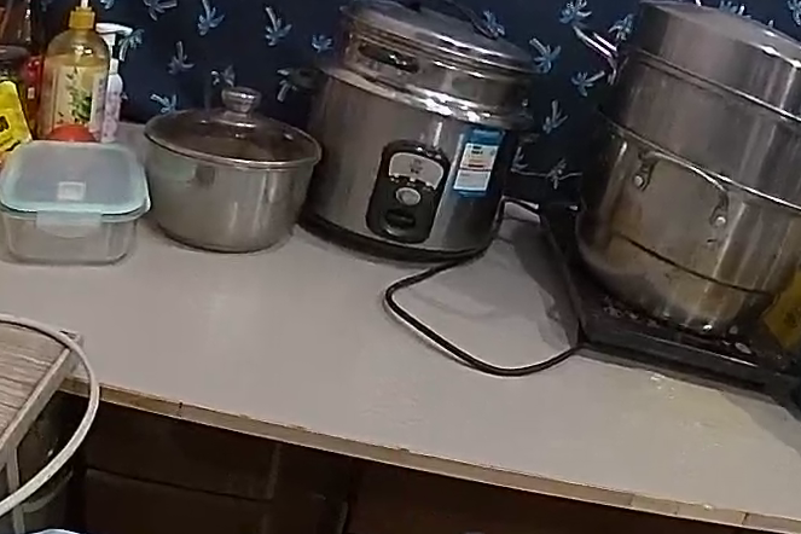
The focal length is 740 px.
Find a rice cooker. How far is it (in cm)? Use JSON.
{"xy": [418, 114], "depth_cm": 73.4}
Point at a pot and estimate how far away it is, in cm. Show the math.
Pixel: (231, 174)
Opposite edges: (146, 170), (314, 170)
Span in the image = 314 - 146 = 168 px
Actual span ≈ 17.5 cm
Depth = focal length × actual span / span in the image = 740 × 17.5 / 168 = 77.1 cm
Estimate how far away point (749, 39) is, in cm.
59.0
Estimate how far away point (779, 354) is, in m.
0.771
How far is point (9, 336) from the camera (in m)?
0.513
